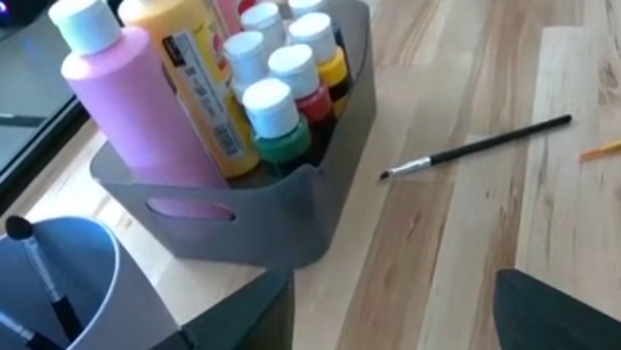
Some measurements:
From the camera's view, which way should the gripper move to get away from the pink bottle located at column 110, row 69: right or left?
right
If a spotlight crossed the photo starting at the left edge, would it light the pink bottle located at column 110, row 69 before or after lighting the centre?
before
